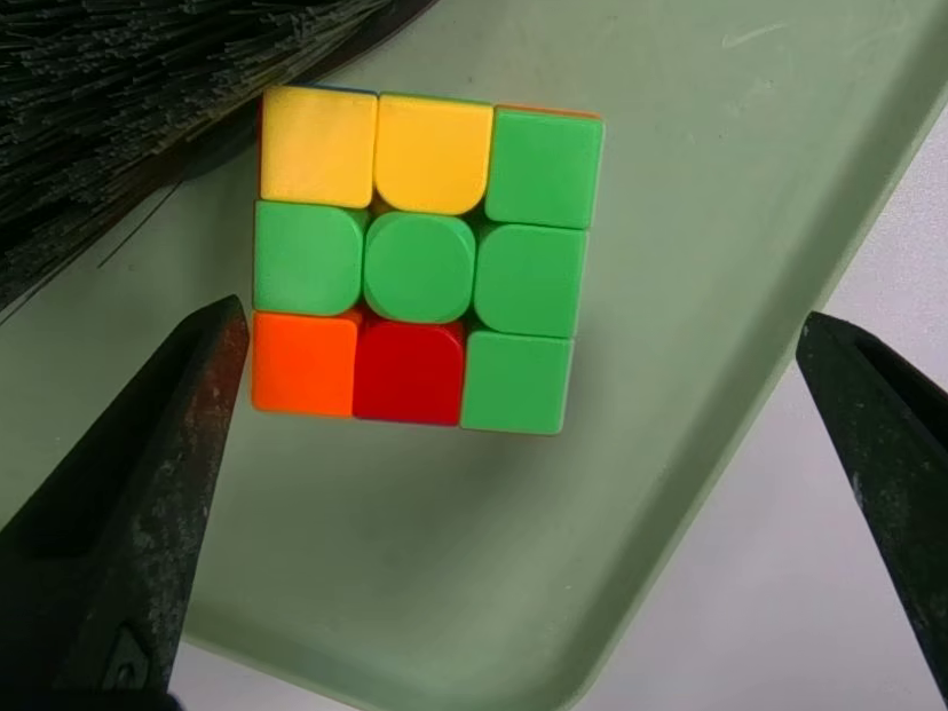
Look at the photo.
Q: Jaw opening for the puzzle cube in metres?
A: About 0.054 m
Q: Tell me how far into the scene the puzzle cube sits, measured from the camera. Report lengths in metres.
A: About 0.123 m
